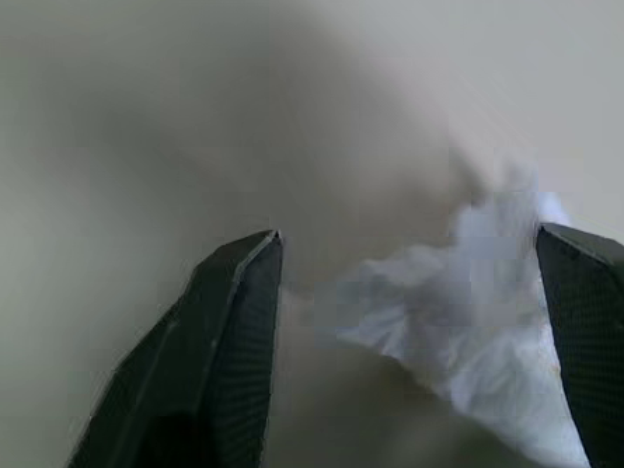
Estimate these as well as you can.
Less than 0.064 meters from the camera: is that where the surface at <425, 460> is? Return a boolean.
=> False
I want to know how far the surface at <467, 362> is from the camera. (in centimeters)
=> About 9.8 centimeters.
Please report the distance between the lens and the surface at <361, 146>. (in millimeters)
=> About 125 millimeters.
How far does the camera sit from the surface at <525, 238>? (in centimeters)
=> About 11.3 centimeters.
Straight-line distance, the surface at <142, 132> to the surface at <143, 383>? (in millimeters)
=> About 58 millimeters.
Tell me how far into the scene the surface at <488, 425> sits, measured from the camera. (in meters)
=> About 0.100 meters.
